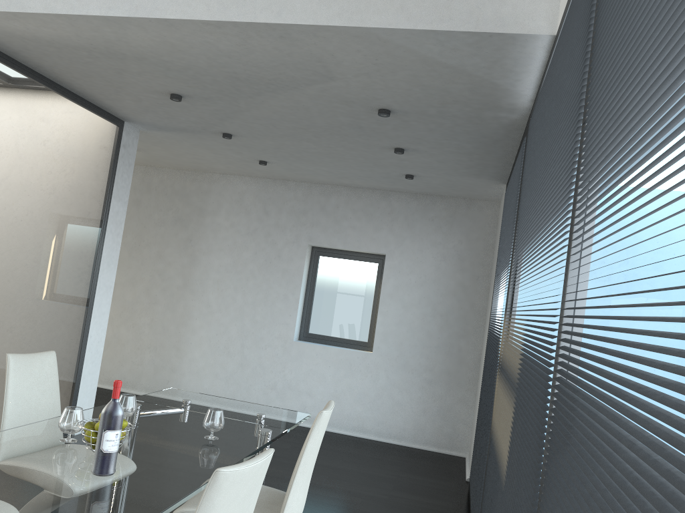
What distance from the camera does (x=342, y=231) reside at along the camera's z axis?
6646 mm

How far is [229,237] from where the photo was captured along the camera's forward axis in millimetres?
6910

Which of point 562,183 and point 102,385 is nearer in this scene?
point 562,183

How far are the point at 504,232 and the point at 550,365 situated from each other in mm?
3329

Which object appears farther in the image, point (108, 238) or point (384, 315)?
point (384, 315)

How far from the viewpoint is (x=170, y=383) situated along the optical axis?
688cm

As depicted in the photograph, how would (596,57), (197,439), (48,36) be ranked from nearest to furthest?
(596,57), (197,439), (48,36)

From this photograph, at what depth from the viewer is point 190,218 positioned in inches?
277

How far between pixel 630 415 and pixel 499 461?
1.96 meters

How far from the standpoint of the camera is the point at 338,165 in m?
5.68

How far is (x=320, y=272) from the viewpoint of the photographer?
6876mm

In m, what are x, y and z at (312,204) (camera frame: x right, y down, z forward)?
(-0.34, -0.60, 6.75)

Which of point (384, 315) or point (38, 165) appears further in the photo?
point (384, 315)

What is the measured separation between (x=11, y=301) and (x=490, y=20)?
3.57 metres

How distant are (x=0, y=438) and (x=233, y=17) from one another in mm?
2091

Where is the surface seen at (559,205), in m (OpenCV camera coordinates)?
(0.65, -0.15, 1.78)

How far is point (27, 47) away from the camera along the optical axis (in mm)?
3613

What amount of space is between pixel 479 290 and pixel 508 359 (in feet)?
11.8

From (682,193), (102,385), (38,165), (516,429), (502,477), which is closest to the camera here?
(682,193)

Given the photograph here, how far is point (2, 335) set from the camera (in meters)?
4.06

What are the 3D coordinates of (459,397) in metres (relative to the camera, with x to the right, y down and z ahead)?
(1.23, 1.48, 6.23)

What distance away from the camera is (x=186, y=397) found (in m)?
3.57

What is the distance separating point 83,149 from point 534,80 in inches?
134
